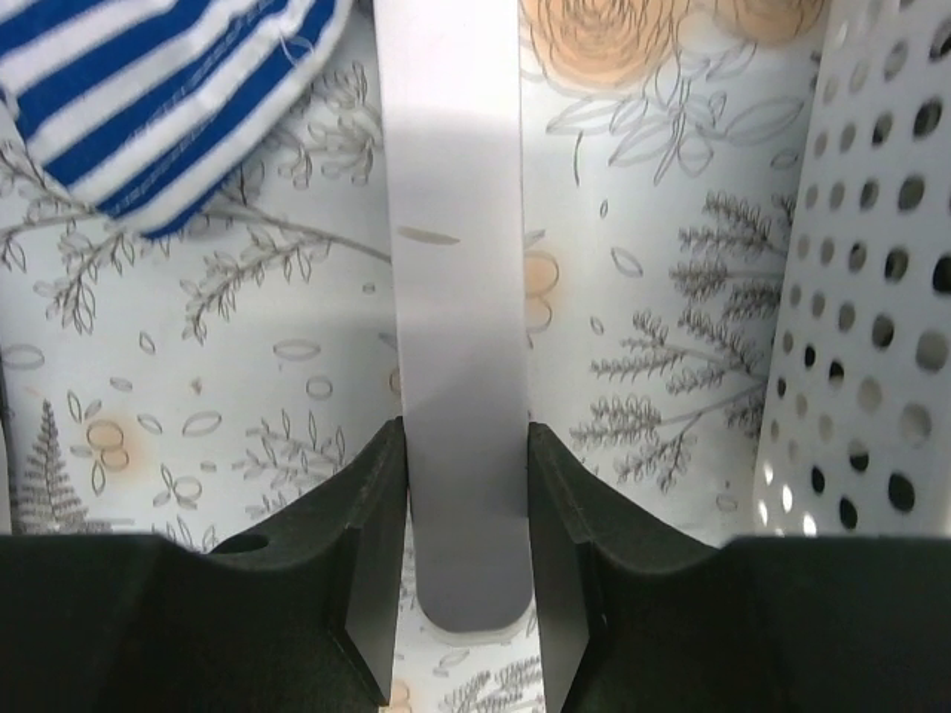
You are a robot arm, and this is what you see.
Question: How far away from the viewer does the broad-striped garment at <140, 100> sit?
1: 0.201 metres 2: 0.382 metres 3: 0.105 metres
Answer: 3

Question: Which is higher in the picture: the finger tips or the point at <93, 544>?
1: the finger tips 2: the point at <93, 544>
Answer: 1

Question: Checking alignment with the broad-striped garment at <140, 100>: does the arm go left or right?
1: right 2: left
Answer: 2

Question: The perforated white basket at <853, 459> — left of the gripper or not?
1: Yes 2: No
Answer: 2

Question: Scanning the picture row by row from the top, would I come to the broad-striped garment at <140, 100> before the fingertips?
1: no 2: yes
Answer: 2

